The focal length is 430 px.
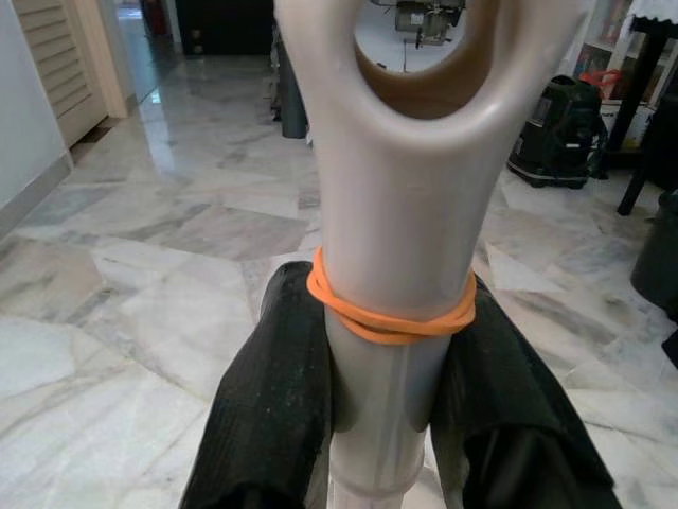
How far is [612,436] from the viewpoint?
907 millimetres

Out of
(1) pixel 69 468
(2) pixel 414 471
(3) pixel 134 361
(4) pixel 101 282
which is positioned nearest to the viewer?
(2) pixel 414 471

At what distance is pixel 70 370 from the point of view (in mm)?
1008

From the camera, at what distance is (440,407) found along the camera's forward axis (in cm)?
7.4

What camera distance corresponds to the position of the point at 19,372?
100.2 cm

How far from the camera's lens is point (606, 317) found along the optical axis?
1.21 m

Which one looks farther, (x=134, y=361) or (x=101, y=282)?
(x=101, y=282)

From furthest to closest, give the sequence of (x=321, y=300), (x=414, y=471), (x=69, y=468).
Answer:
(x=69, y=468)
(x=414, y=471)
(x=321, y=300)

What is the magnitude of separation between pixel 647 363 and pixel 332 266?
130.1cm

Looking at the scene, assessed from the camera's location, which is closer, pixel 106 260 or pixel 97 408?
pixel 97 408

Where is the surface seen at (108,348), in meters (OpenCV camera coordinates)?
(-0.583, 0.245, 1.066)

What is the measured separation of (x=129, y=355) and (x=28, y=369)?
22.4 cm

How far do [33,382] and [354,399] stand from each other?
1.19 metres

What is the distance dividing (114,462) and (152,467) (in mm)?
75

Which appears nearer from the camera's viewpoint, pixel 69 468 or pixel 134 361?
pixel 69 468

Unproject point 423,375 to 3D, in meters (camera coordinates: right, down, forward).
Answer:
(0.013, 0.020, 0.069)

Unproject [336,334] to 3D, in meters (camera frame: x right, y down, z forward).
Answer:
(-0.001, 0.013, 0.066)

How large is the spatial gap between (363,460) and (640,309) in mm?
1451

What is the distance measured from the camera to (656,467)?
33.81 inches

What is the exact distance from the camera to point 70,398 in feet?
3.12

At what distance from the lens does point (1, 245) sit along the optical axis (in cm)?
141.0

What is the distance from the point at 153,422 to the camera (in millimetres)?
908
